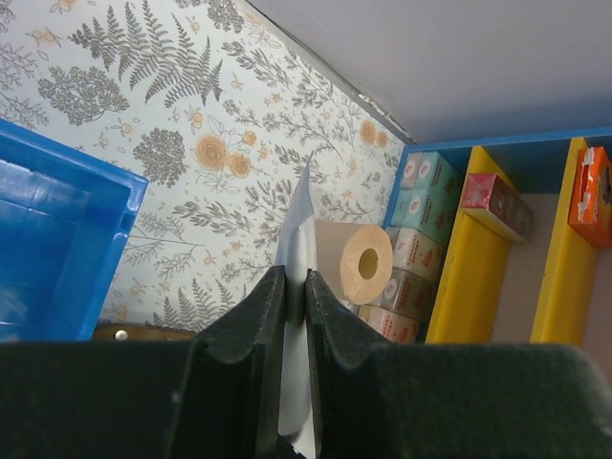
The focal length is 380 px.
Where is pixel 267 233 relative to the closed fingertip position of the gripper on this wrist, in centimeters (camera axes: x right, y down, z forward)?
(-4.1, -1.7, 35.7)

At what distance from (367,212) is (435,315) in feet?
0.649

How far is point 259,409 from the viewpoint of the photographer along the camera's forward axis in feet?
0.213

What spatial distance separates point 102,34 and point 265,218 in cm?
26.7

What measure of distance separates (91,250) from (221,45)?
11.12 inches

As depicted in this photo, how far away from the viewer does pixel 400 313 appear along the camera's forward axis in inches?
24.01

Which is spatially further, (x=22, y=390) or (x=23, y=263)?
(x=23, y=263)

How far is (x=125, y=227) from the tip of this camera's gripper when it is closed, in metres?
0.185

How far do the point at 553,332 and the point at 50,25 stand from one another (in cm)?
64.4

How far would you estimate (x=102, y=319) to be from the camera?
37.9 centimetres

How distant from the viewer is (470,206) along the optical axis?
0.541 metres

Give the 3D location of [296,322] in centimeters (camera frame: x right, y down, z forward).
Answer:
(-0.1, 3.1, 12.8)

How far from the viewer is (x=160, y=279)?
415 millimetres

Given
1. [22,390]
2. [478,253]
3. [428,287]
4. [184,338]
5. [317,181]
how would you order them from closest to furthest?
1. [22,390]
2. [184,338]
3. [317,181]
4. [478,253]
5. [428,287]

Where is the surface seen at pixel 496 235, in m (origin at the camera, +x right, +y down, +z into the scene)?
(0.345, 0.005, 0.649)

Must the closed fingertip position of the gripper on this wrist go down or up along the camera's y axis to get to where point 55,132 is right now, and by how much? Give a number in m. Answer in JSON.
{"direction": "up", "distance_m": 0.110}

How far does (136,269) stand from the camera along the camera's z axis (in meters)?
0.397

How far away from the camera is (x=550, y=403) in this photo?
0.031m

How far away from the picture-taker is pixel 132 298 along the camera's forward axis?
397 millimetres

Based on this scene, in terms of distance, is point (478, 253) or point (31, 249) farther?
point (478, 253)

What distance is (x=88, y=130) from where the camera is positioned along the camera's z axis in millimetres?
356

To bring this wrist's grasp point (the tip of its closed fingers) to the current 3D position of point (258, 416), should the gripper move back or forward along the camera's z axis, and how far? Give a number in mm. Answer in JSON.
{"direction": "back", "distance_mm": 86}

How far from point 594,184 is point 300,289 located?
497mm

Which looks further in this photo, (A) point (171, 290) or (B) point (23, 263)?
(A) point (171, 290)

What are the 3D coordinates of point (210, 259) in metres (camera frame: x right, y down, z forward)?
(-0.106, 0.032, 0.454)

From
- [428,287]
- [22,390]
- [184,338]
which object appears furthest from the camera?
[428,287]

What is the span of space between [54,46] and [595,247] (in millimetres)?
737
